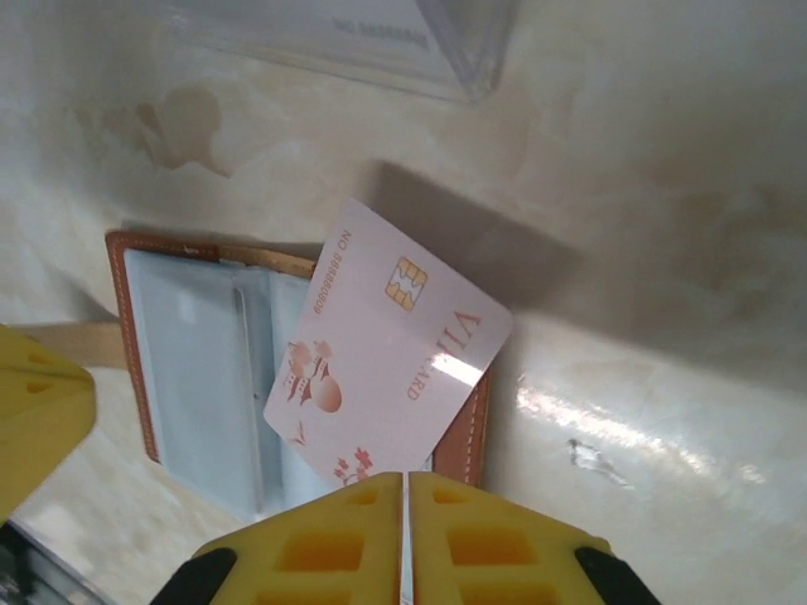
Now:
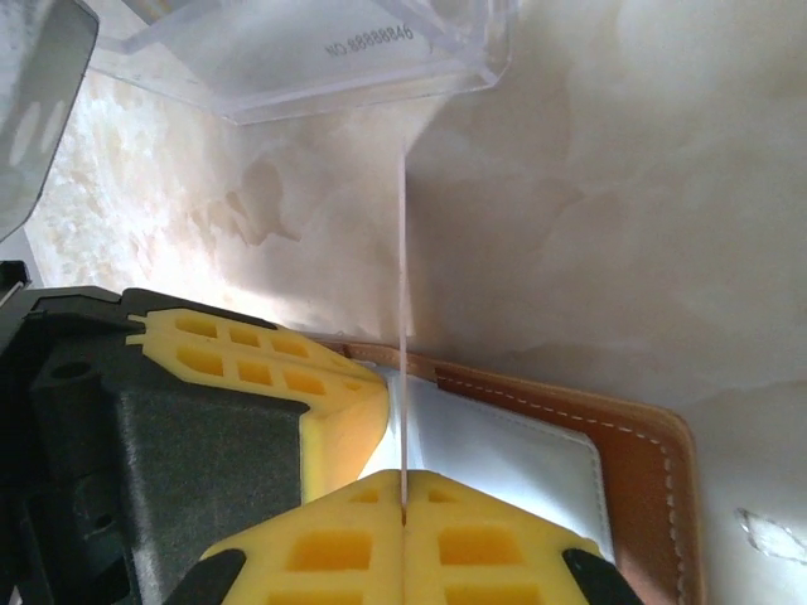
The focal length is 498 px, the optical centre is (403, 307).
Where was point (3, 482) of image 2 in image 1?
out of view
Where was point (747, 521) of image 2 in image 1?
[574, 447]
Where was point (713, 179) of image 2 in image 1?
[610, 222]
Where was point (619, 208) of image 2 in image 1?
[544, 225]
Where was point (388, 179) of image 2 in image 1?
[350, 149]
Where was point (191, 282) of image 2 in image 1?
[54, 186]
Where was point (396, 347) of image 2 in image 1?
moved
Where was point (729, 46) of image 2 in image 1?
[640, 140]
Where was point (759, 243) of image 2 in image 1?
[626, 271]
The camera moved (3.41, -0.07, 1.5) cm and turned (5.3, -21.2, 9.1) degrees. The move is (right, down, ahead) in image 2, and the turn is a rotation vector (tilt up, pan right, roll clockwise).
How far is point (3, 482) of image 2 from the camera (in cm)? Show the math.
Same point in image 1: out of view, so can't triangulate
Depth by eye ≈ 8.0 cm
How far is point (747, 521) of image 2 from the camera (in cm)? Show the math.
Same point in image 1: (574, 447)
Lens distortion: small
With the camera's turn undone = (574, 447) rotated by (-5.3, 21.2, -9.1) degrees = (867, 486)
Disparity in x = 867 − 747 = 120 px
Pixels from centre = 867 − 403 = 464 px
Depth = (focal length × move right − pixels from centre × move ahead) ÷ disparity = (498 × 3.41 − 464 × 1.5) ÷ 120 = (1698.18 − 696) ÷ 120 = 1002.18 ÷ 120 = 8.4 cm
